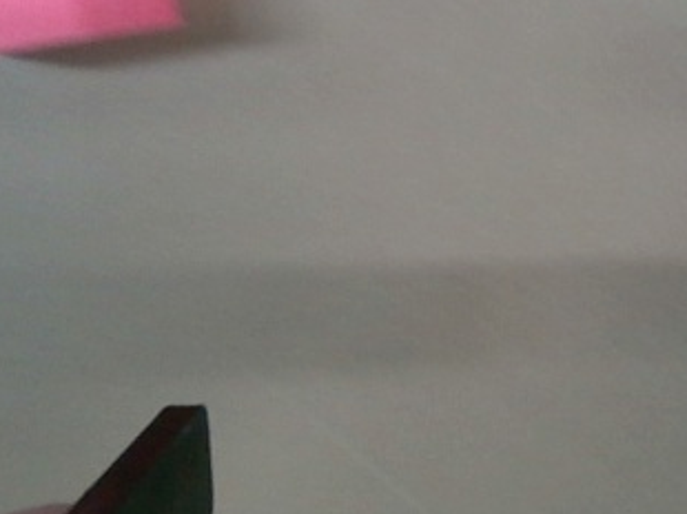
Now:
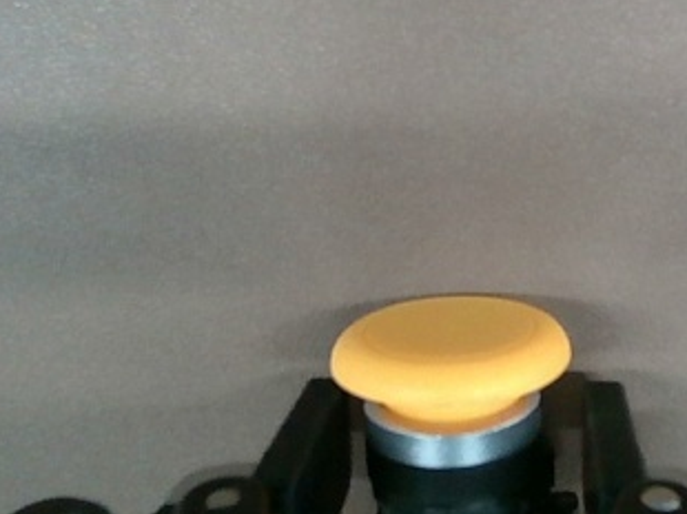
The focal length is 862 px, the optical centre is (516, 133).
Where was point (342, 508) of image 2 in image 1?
out of view
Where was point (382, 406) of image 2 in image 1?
out of view
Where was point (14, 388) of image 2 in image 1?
[670, 270]
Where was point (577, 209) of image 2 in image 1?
out of view
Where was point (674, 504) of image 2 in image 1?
on the gripper
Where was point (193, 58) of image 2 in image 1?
out of view
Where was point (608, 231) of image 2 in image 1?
out of view
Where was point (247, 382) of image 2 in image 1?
out of view
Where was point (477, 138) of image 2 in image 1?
out of view
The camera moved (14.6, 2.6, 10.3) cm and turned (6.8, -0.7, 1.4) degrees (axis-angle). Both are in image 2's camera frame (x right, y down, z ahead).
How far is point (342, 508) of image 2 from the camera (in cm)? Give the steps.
Match in image 1: out of view, so can't triangulate
Depth by eye ≈ 15.8 cm
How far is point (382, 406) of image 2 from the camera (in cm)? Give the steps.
Match in image 1: out of view, so can't triangulate
Depth by eye ≈ 13.7 cm
